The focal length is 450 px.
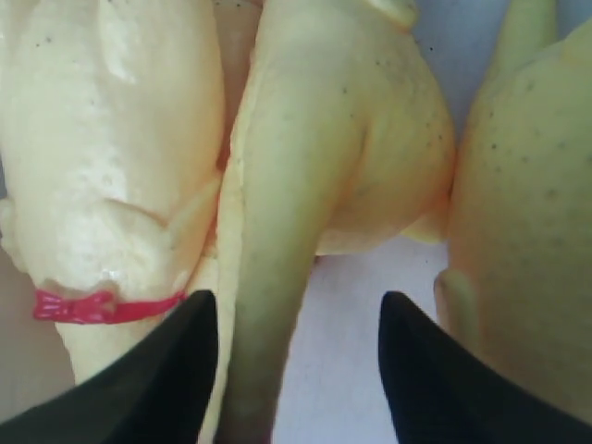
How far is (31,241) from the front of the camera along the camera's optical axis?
6.29 inches

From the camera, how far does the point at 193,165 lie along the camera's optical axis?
0.532 feet

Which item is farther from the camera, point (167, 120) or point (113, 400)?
point (167, 120)

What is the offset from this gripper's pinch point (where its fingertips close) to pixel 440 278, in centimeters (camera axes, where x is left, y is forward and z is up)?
(-4.1, 1.3, 0.9)

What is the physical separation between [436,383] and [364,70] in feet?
0.279

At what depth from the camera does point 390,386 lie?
10.8cm

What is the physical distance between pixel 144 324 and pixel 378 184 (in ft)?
0.335

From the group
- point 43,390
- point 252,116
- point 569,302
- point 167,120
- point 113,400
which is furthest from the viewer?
point 43,390

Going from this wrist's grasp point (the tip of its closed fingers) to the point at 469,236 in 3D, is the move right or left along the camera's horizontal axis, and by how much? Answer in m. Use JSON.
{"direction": "right", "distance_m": 0.046}

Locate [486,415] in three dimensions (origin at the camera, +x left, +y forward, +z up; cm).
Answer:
(-2.7, 6.6, -3.1)

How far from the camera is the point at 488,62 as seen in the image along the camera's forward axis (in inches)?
7.16

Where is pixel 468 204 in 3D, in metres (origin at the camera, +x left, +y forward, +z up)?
(-0.048, 0.126, -0.001)

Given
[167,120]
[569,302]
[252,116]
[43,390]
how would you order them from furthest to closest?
[43,390] > [167,120] > [252,116] > [569,302]

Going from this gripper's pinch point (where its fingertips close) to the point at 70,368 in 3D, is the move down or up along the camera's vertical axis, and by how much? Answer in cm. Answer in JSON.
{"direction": "down", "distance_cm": 3.9}

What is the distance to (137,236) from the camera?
152 mm

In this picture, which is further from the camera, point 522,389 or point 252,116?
point 252,116

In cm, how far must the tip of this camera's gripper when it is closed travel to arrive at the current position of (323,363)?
8.0

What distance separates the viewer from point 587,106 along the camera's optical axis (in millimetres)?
97

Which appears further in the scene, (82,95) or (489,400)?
(82,95)

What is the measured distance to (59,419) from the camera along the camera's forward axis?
63 mm

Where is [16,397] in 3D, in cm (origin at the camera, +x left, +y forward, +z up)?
(10.4, 17.2, -7.4)

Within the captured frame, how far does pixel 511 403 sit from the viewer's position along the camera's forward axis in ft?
0.228

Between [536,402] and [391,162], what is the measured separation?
0.075 meters

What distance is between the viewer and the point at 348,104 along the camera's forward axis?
122 mm

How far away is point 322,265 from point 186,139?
81 mm

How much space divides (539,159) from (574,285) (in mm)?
28
